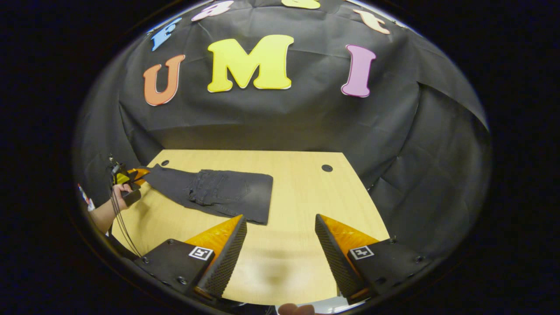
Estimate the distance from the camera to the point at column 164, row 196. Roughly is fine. Approximately 41 centimeters
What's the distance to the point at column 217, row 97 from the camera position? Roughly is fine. Approximately 50 centimeters
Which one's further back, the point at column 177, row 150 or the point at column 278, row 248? The point at column 177, row 150
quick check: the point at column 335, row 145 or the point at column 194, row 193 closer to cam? The point at column 194, row 193
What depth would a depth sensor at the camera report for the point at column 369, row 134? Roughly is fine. Approximately 65 centimeters
